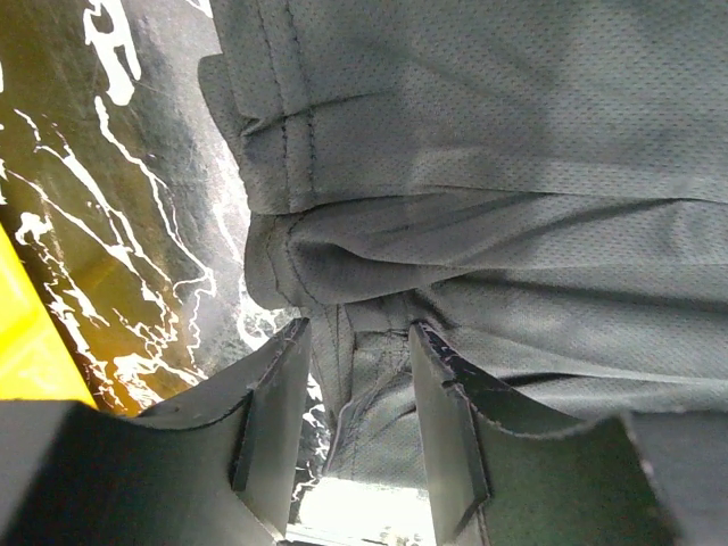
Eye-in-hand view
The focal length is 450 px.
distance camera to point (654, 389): 151 mm
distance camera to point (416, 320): 151 mm
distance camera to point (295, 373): 123 mm
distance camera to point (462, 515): 79 mm
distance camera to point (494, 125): 107 mm
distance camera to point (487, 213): 122 mm
